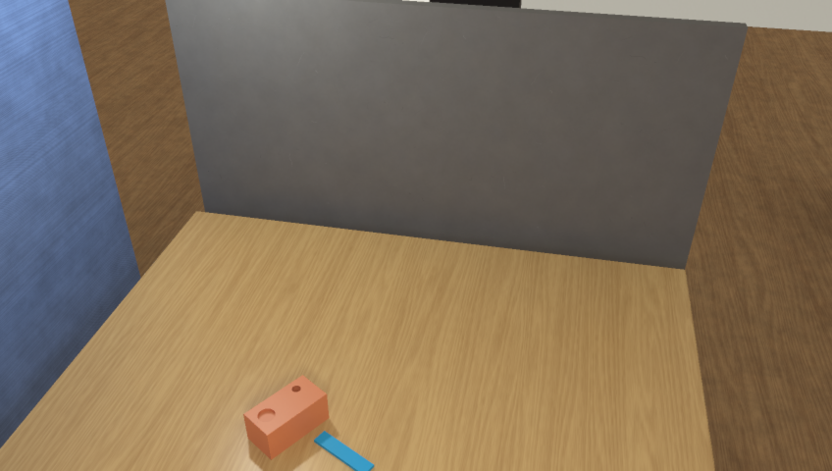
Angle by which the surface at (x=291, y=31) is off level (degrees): 90 degrees
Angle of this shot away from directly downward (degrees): 55 degrees
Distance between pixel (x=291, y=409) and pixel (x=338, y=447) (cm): 7.6 cm
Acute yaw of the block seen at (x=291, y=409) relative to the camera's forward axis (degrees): 44 degrees
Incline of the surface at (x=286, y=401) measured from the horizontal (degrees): 0 degrees
